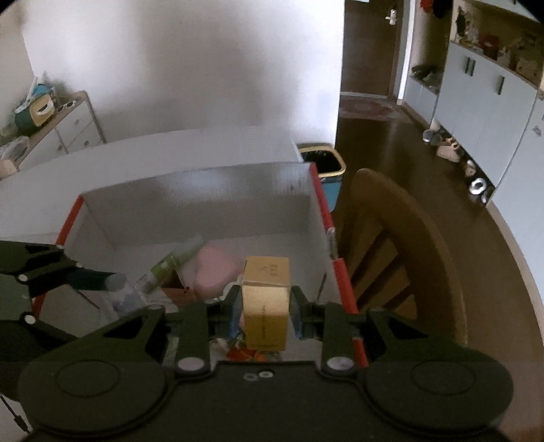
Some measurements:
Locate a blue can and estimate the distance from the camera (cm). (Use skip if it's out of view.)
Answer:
skip
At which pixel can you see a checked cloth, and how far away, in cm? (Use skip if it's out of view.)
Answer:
skip
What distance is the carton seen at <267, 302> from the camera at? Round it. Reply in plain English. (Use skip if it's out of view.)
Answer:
It's about 13 cm away.
